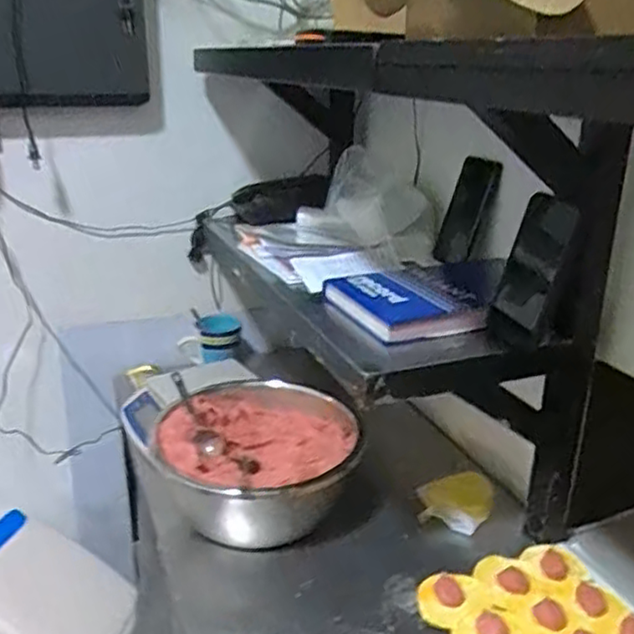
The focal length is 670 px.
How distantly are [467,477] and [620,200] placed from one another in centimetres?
44.7

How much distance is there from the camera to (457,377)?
74.1 cm

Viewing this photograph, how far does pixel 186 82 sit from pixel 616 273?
802 mm

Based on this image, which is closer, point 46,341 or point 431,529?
point 431,529

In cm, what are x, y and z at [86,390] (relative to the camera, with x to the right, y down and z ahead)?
(-44.5, 14.1, 129.3)

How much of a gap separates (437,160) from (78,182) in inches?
26.50

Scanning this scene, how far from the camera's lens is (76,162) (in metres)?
1.22

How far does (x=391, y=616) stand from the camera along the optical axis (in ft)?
2.50

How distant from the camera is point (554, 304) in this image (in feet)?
2.42

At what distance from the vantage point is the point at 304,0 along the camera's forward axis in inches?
48.40

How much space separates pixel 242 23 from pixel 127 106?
0.25 m

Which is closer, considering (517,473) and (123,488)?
(517,473)

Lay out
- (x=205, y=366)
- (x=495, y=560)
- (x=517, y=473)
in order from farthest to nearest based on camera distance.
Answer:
(x=205, y=366)
(x=517, y=473)
(x=495, y=560)

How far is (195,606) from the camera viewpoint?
0.87 meters

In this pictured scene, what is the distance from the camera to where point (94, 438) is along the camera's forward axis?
1.21 metres

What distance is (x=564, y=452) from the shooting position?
85.1 centimetres

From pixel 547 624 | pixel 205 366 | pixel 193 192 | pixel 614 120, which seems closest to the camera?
pixel 614 120

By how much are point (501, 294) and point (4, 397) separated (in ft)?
3.10

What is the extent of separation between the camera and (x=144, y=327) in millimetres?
1324

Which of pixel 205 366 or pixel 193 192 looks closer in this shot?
pixel 205 366

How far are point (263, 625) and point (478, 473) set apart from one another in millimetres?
379

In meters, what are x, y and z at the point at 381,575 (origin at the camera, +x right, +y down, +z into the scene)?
(0.079, 0.315, 0.816)

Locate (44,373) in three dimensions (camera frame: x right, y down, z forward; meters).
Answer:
(-0.518, 0.107, 1.274)
